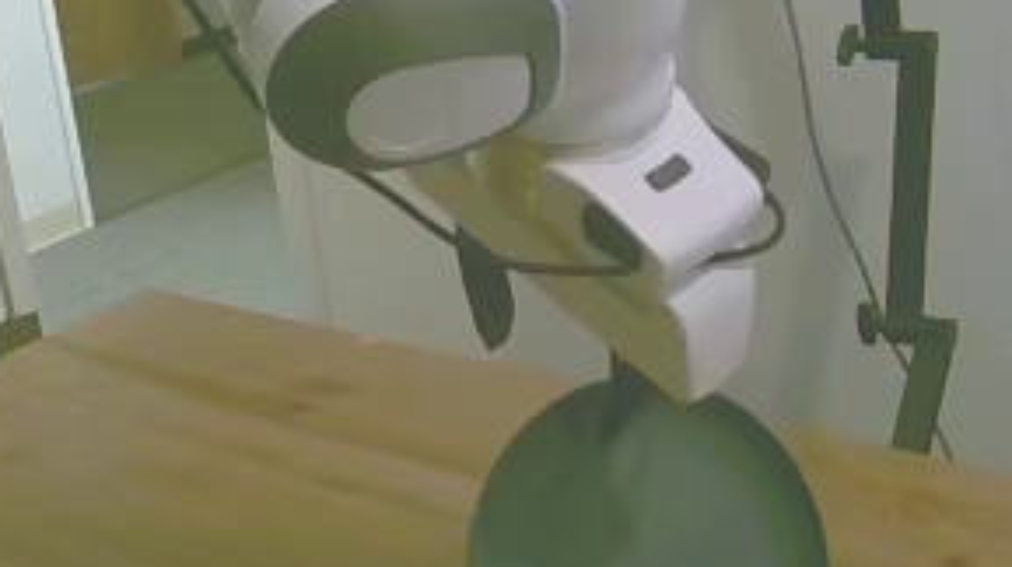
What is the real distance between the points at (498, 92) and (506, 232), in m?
0.170
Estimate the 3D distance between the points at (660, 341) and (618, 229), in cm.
7.0
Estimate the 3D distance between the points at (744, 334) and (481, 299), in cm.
16.8
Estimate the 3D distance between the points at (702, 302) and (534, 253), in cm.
10.1
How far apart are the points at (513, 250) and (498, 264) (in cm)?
5.4
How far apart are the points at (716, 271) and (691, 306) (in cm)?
1.9
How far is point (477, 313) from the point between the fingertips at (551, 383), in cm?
5.3
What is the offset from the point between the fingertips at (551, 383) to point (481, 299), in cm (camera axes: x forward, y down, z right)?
-0.5, -4.5, -3.7
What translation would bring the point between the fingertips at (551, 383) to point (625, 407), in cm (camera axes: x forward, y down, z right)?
-6.7, 0.0, 2.6
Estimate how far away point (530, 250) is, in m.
0.644
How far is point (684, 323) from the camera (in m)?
0.560
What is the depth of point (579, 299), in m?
0.628
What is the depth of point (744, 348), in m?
0.595
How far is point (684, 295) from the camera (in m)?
0.558
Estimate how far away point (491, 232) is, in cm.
66.6
